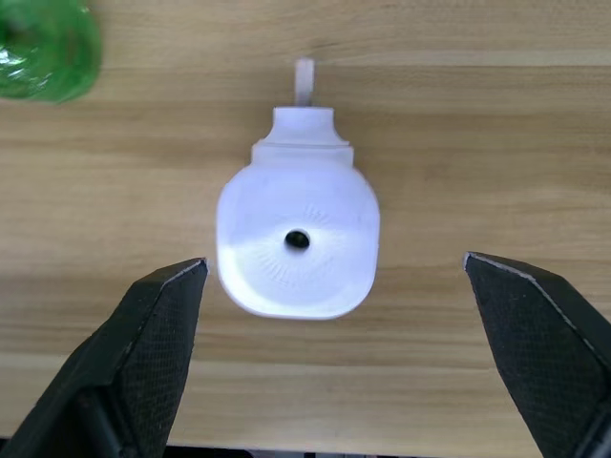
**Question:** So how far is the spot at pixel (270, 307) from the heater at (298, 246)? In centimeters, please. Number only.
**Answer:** 2.1

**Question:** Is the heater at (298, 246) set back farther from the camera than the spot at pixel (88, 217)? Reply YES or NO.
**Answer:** NO

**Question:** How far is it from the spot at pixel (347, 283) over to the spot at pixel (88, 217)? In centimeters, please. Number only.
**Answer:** 11.7

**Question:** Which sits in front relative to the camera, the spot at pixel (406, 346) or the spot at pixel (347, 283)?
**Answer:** spot at pixel (347, 283)

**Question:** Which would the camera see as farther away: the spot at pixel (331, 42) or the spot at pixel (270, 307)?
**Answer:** spot at pixel (331, 42)

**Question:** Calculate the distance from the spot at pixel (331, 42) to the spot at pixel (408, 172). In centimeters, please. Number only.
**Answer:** 5.8

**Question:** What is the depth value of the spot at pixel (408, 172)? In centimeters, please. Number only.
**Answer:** 14.8

